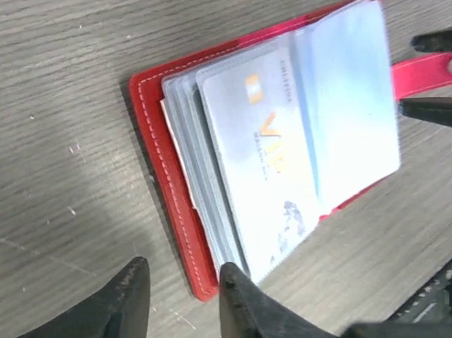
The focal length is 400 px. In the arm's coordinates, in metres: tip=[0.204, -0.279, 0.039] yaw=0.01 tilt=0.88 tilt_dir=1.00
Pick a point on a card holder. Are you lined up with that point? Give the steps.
Card holder: at (419, 75)
Where the gripper would land if lowered vertically: (152, 254)
Gap right in the image ≈ 0.180 m
Gap up in the image ≈ 0.090 m
Image right, in the arm's axes = (cos(yaw), sin(yaw)) = (cos(0.01), sin(0.01)) = (1.000, 0.010)
Image up, in the arm's axes = (-sin(yaw), cos(yaw)) = (-0.010, 1.000)
Move = gap right × image right + gap up × image up = 0.180 × (1.000, 0.010) + 0.090 × (-0.010, 1.000) = (0.179, 0.092) m
Target = tip + move = (0.204, -0.279) + (0.179, 0.092) = (0.383, -0.187) m
Length of the move = √(0.179² + 0.092²) = 0.201 m
Lined up (within 0.02 m)? 0.201 ≥ 0.02, so no
